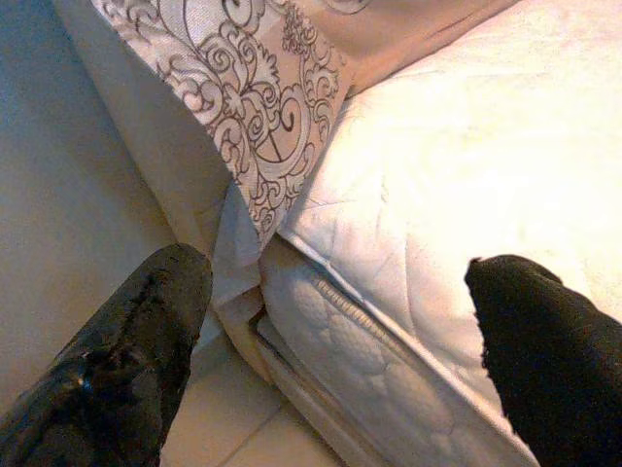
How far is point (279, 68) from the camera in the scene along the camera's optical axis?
0.292 metres

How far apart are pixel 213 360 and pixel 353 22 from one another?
71.2 cm

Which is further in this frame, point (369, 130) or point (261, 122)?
point (369, 130)

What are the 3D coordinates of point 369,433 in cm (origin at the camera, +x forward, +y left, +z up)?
(48.0, -7.0, -25.1)

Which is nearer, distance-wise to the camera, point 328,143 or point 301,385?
point 328,143

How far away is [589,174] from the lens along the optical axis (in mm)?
336

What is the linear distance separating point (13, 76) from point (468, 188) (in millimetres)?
460

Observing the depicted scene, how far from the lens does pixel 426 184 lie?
35.1 cm

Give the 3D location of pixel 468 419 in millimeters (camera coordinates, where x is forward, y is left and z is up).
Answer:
(316, -126, -154)

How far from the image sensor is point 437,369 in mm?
312

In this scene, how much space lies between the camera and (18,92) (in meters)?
0.410

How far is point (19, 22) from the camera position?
0.383m

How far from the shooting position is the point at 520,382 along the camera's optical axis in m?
0.080

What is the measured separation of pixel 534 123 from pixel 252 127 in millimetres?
285

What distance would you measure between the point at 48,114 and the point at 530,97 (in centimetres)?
52.7

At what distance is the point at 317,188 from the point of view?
376 mm
